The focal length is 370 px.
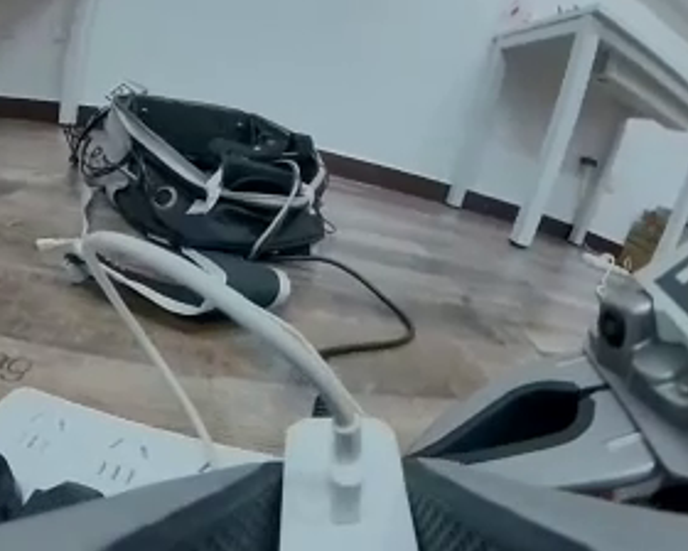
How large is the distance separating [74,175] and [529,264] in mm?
1071

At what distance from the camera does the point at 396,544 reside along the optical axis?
7.9cm

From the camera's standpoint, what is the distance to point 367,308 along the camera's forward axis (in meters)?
0.421

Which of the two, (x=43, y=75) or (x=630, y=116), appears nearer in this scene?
(x=43, y=75)

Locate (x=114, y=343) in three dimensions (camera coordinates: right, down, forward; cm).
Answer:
(-17.0, 4.9, 24.7)

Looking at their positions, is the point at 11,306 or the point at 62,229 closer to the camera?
the point at 11,306

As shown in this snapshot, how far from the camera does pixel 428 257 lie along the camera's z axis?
2.325 ft

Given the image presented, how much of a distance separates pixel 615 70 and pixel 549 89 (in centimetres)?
51.5

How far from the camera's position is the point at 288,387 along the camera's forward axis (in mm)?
260

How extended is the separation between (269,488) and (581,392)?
0.143m

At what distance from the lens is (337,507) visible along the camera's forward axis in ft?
0.272

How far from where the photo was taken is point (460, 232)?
1054 mm

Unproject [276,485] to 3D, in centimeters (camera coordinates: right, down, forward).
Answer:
(-1.8, 5.5, 8.8)

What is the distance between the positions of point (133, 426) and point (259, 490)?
0.111 metres

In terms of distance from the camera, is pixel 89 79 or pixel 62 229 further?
pixel 89 79

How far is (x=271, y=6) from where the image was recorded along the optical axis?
47.60 inches

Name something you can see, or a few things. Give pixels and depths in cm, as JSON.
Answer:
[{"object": "white block-shaped charger", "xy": [350, 512], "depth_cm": 8.2}]

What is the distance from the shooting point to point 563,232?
1787 millimetres
